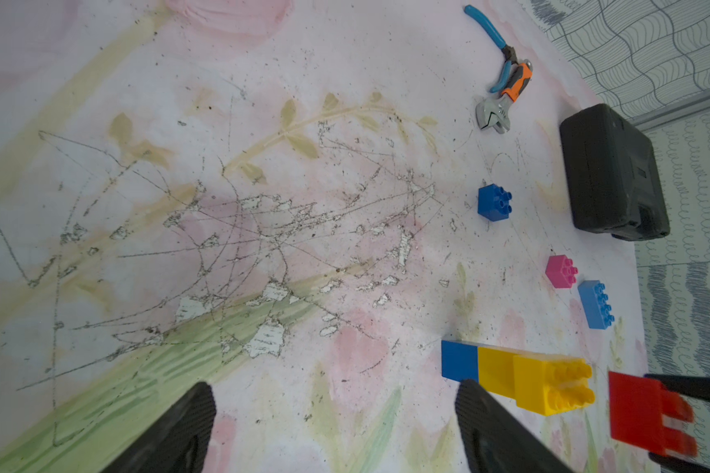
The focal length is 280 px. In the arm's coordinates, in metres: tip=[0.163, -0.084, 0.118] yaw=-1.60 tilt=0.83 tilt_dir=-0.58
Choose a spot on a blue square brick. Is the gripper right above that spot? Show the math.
Blue square brick: pixel (460, 354)
Spot straight below the gripper: (255, 351)
Gap right in the image ≈ 0.180 m
Gap up in the image ≈ -0.013 m
Image right, in the arm's axes = (cos(yaw), sin(yaw)) = (cos(-1.60), sin(-1.60)) = (-0.029, -1.000)
Image up, in the arm's axes = (-sin(yaw), cos(yaw)) = (1.000, -0.029)
Move = gap right × image right + gap up × image up = 0.180 × (-0.029, -1.000) + (-0.013) × (1.000, -0.029) = (-0.018, -0.180) m
Target = tip + move = (0.163, -0.084) + (-0.018, -0.180) = (0.145, -0.264) m
Length of the move = √((-0.018)² + (-0.180)²) = 0.181 m
Lined up (within 0.02 m)? 0.181 ≥ 0.02, so no
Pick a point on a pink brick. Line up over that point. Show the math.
Pink brick: pixel (561, 271)
Spot straight below the gripper: (255, 351)
Gap right in the image ≈ 0.406 m
Gap up in the image ≈ 0.069 m
Image right, in the arm's axes = (cos(yaw), sin(yaw)) = (cos(-1.60), sin(-1.60)) = (-0.029, -1.000)
Image up, in the arm's axes = (-sin(yaw), cos(yaw)) = (1.000, -0.029)
Move = gap right × image right + gap up × image up = 0.406 × (-0.029, -1.000) + 0.069 × (1.000, -0.029) = (0.057, -0.408) m
Target = tip + move = (0.163, -0.084) + (0.057, -0.408) = (0.220, -0.492) m
Length of the move = √(0.057² + (-0.408)²) = 0.412 m
Lined up before moving (within 0.02 m)? 0.412 ≥ 0.02, so no
